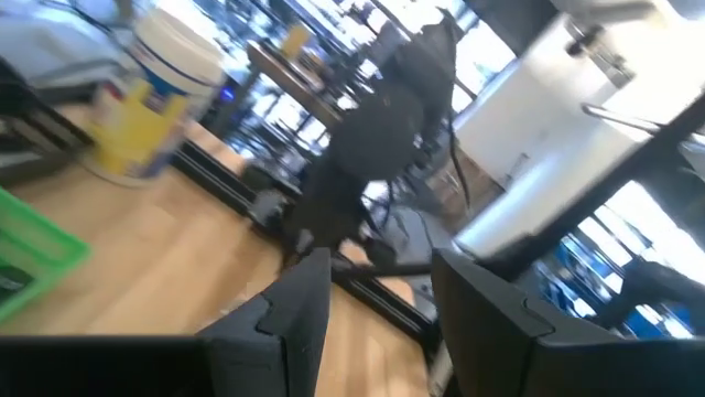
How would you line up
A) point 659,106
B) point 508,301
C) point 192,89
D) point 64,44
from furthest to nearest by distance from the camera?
point 659,106 > point 64,44 > point 192,89 > point 508,301

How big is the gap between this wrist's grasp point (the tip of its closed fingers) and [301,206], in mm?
262

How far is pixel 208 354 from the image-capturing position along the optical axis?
1.33 inches

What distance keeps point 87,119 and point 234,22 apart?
3.829 meters

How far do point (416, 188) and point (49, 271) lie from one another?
3.740m

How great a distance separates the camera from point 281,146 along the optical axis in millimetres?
2870

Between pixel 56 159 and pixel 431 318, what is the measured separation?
0.649m

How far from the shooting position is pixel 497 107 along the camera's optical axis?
13.035 feet

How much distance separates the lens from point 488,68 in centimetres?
389.9

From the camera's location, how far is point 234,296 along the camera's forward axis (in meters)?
0.464

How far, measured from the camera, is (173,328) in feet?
1.223

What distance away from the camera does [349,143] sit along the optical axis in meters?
0.315

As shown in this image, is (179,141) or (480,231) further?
(480,231)

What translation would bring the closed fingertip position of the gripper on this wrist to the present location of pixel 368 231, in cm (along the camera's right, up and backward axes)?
(0.4, -1.2, -26.9)

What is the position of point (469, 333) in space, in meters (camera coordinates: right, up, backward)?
(0.026, -0.029, -0.079)

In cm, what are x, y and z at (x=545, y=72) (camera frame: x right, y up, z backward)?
(207.9, 141.1, -385.3)

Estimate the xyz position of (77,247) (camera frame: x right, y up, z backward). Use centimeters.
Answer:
(-24.0, -3.9, -30.5)

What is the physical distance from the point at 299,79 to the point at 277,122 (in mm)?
1240

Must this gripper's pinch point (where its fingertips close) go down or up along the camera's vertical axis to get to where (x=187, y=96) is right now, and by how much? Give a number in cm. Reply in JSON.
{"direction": "up", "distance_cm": 14.5}

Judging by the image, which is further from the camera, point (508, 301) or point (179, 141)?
point (179, 141)

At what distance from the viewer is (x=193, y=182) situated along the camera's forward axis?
0.583m

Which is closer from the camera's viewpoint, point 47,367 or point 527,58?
point 47,367

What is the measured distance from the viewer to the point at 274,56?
1796 mm

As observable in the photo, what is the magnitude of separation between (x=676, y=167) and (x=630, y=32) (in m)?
1.819

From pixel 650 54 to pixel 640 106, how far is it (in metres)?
0.477

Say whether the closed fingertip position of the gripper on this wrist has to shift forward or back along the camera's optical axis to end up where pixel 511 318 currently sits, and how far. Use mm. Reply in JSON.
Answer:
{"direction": "back", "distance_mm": 46}

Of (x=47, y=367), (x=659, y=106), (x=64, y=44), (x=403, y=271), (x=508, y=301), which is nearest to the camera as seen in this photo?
(x=47, y=367)
